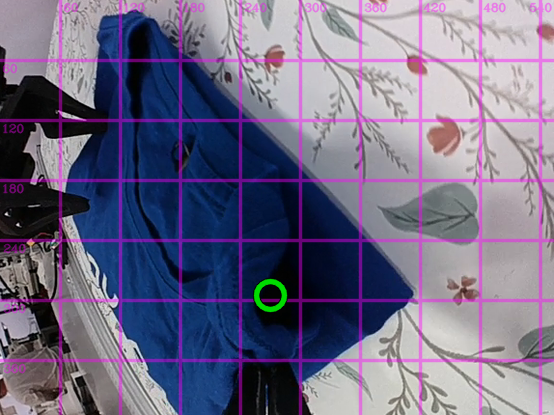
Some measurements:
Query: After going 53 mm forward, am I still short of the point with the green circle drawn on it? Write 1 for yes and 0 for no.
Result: 0
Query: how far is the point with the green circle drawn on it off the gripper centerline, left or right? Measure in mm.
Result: 2 mm to the right
